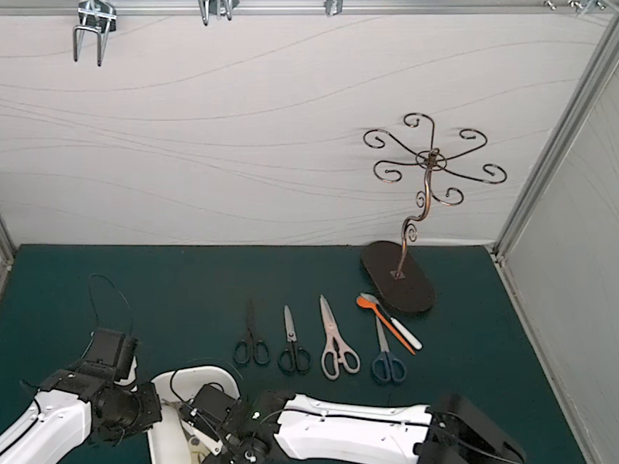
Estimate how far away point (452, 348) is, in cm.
106.5
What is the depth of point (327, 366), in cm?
103.6
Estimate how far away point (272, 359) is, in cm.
105.4
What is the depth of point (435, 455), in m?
0.483
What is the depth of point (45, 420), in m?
0.557
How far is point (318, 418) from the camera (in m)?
0.593
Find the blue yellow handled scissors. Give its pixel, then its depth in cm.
(386, 366), 102.6 cm
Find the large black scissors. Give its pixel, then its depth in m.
(254, 349), 1.060 m
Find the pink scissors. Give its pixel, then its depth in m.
(339, 356), 1.043 m
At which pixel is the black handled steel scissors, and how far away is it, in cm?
(295, 358), 103.8 cm
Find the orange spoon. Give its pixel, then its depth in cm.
(361, 302), 113.8 cm
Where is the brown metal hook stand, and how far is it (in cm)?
(398, 272), 116.0 cm
